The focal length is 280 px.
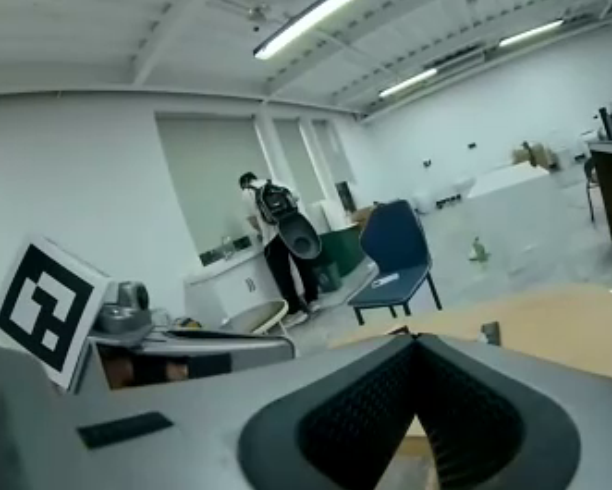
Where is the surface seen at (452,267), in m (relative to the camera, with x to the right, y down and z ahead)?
(1.322, 0.244, 2.346)

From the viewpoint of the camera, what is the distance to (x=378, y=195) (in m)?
5.00

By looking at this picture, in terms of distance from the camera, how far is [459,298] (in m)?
1.79

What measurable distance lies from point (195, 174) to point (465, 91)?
427.1 centimetres

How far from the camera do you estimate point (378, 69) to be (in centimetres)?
408.8

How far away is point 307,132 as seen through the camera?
4693mm

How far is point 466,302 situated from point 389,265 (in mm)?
653

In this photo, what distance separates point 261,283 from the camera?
291.9 cm

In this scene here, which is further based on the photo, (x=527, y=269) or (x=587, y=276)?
(x=527, y=269)

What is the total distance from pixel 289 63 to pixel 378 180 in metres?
2.59

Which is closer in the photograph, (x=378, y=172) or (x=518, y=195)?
(x=518, y=195)

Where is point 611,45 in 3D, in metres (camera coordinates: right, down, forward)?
(4.709, -3.277, 1.916)

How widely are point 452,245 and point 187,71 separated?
366.0 cm

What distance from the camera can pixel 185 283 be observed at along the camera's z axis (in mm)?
2756

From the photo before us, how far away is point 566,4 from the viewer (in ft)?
6.03

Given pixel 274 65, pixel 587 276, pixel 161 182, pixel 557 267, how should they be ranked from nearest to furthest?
pixel 587 276, pixel 557 267, pixel 161 182, pixel 274 65

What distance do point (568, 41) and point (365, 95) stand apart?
3839 mm

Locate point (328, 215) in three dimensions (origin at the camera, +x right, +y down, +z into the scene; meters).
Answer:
(0.351, -0.482, 4.645)

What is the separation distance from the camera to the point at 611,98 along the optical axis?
7.368ft

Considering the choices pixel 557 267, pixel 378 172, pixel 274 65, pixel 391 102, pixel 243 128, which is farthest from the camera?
pixel 378 172

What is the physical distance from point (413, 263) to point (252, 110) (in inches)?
135.31

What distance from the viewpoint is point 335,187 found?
481.1 cm

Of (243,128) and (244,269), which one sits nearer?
(244,269)
